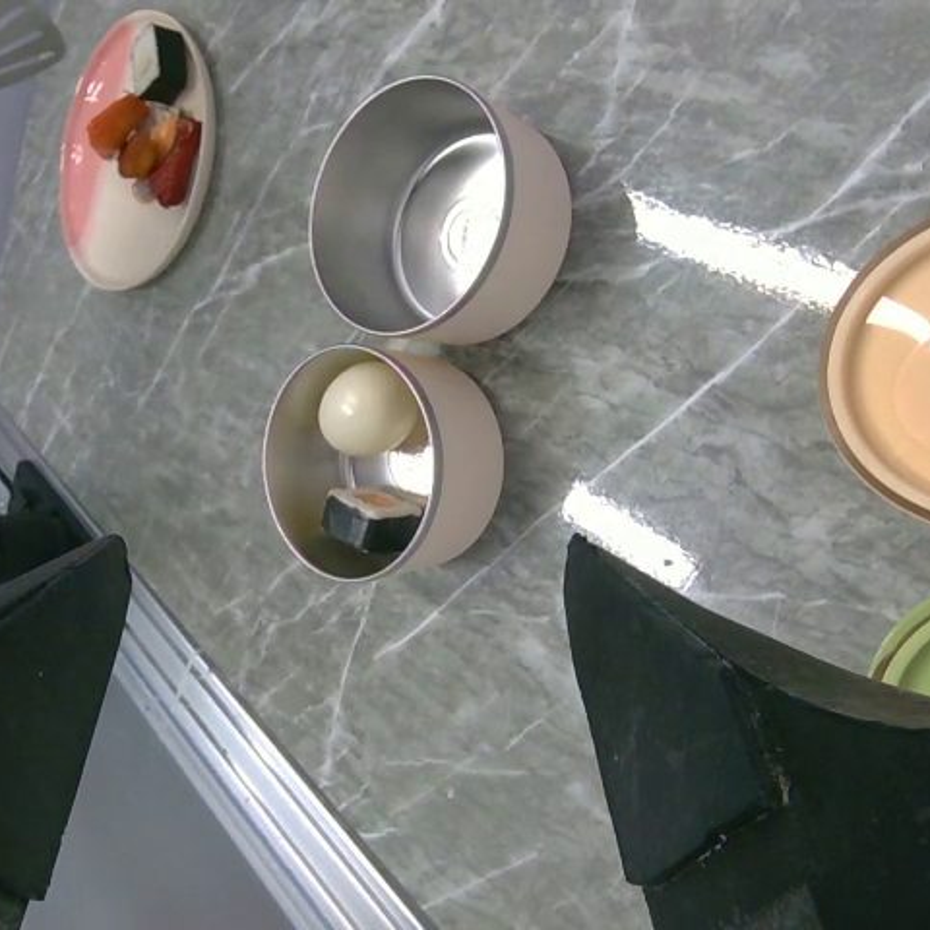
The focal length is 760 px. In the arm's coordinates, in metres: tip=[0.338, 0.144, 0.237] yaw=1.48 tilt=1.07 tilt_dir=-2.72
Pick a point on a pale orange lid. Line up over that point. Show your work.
Pale orange lid: pixel (899, 347)
Where the gripper would land: (723, 505)
Error right in the image ≈ 0.063 m
Error up in the image ≈ 0.059 m
Image right, in the arm's axes = (cos(yaw), sin(yaw)) = (cos(1.48), sin(1.48)) = (0.091, 0.996)
Image up, in the arm's axes = (-sin(yaw), cos(yaw)) = (-0.996, 0.091)
Move = error right · image right + error up · image up = 0.063 · (0.091, 0.996) + 0.059 · (-0.996, 0.091) = (-0.053, 0.068) m
Target = tip + move = (0.338, 0.144) + (-0.053, 0.068) = (0.285, 0.212) m
Distance to move = √((-0.053)² + 0.068²) = 0.086 m
Lined up to begin with (within 0.02 m)? 0.086 ≥ 0.02, so no
